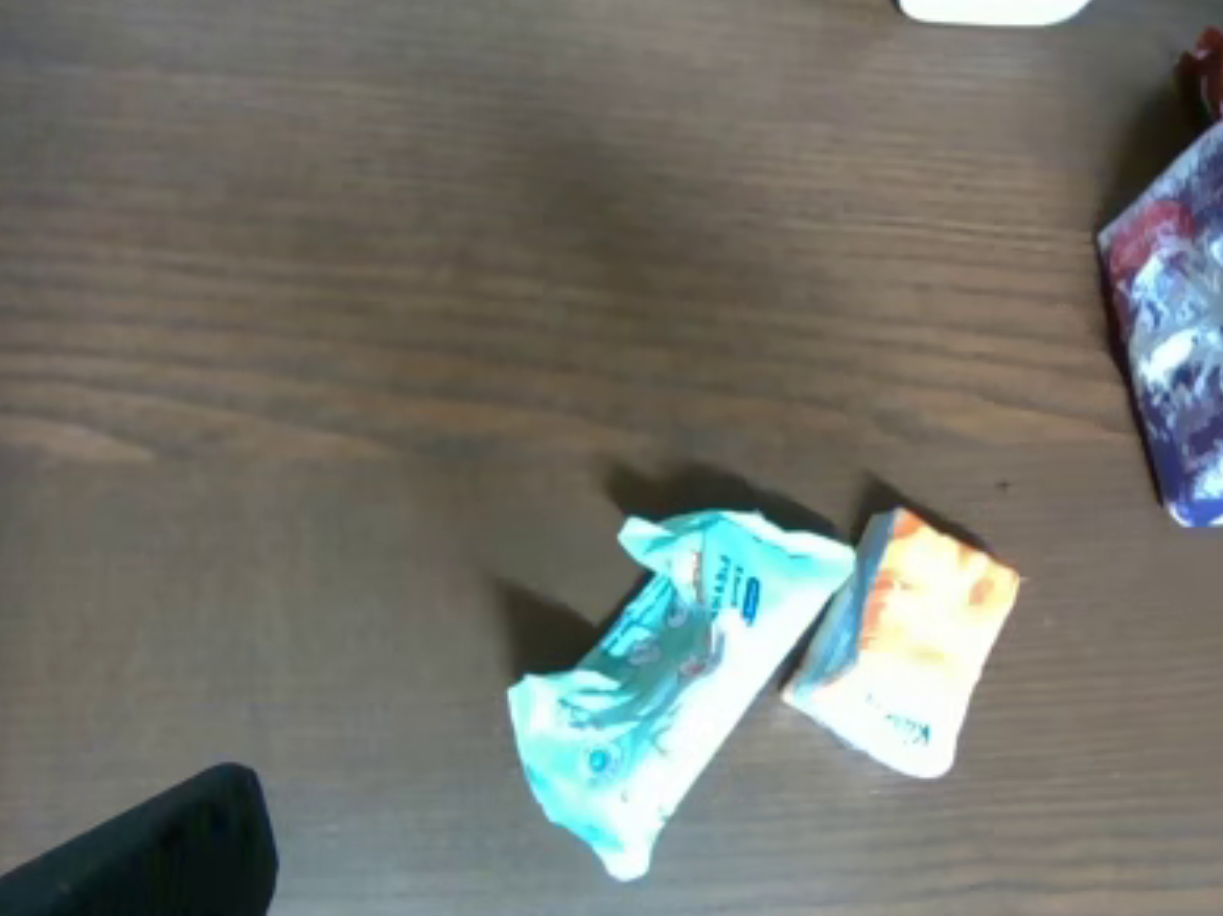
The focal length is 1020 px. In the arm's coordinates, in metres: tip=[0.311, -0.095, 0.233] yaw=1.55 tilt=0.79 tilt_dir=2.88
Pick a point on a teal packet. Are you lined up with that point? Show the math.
Teal packet: pixel (628, 719)
Spot straight below the gripper: (576, 795)
Error right in the picture ≈ 0.014 m
Error up in the picture ≈ 0.021 m
Picture right, in the arm's axes = (cos(yaw), sin(yaw)) = (cos(1.55), sin(1.55)) = (0.021, 1.000)
Picture up, in the arm's axes = (-sin(yaw), cos(yaw)) = (-1.000, 0.021)
Move = error right · picture right + error up · picture up = 0.014 · (0.021, 1.000) + 0.021 · (-1.000, 0.021) = (-0.021, 0.014) m
Goal = tip + move = (0.311, -0.095) + (-0.021, 0.014) = (0.290, -0.081) m
Length of the move = √((-0.021)² + 0.014²) = 0.025 m
Lined up (within 0.02 m)? 0.025 ≥ 0.02, so no
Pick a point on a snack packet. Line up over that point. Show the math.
Snack packet: pixel (907, 635)
Spot straight below the gripper: (576, 795)
Error right in the picture ≈ 0.101 m
Error up in the picture ≈ 0.049 m
Picture right, in the arm's axes = (cos(yaw), sin(yaw)) = (cos(1.55), sin(1.55)) = (0.021, 1.000)
Picture up, in the arm's axes = (-sin(yaw), cos(yaw)) = (-1.000, 0.021)
Move = error right · picture right + error up · picture up = 0.101 · (0.021, 1.000) + 0.049 · (-1.000, 0.021) = (-0.047, 0.102) m
Goal = tip + move = (0.311, -0.095) + (-0.047, 0.102) = (0.264, 0.007) m
Length of the move = √((-0.047)² + 0.102²) = 0.112 m
Lined up before the move (within 0.02 m)? 0.112 ≥ 0.02, so no
